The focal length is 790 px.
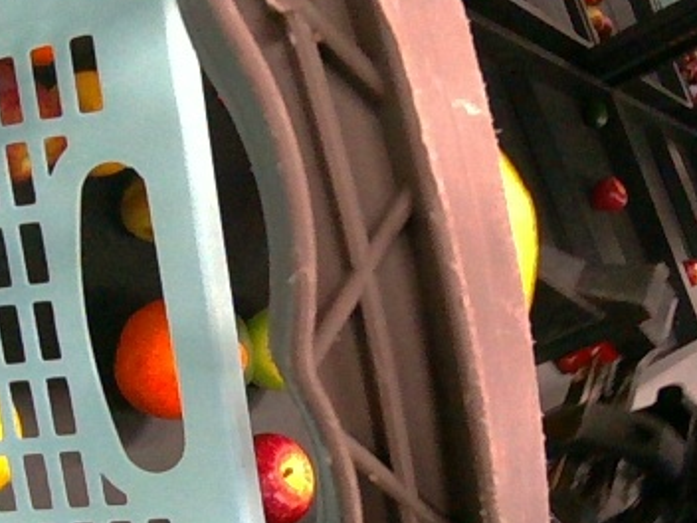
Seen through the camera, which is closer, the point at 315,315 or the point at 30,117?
the point at 315,315

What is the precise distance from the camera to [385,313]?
0.06m

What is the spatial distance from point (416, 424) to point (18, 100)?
0.838 ft

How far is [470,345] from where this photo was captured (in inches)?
2.50

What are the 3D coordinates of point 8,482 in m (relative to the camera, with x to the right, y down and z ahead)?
(-0.119, 0.077, 0.272)

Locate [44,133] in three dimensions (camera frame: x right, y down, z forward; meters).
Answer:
(-0.102, -0.043, 0.269)

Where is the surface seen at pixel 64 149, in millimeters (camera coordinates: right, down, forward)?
(-96, -37, 270)

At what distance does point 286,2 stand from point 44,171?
0.758 ft

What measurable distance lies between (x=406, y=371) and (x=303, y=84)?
0.96 inches

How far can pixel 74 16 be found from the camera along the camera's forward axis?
0.25m

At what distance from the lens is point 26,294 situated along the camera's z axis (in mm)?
270

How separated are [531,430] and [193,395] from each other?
0.632 ft

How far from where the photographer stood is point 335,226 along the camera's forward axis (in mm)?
63

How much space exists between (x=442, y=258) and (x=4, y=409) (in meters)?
0.24

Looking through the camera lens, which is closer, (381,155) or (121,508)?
(381,155)

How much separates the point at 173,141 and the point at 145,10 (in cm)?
3.9

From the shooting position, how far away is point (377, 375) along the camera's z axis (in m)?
0.06

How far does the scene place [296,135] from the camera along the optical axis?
0.06m

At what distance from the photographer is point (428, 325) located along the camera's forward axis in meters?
0.07

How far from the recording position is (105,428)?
0.26m

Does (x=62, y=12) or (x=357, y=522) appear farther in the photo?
(x=62, y=12)
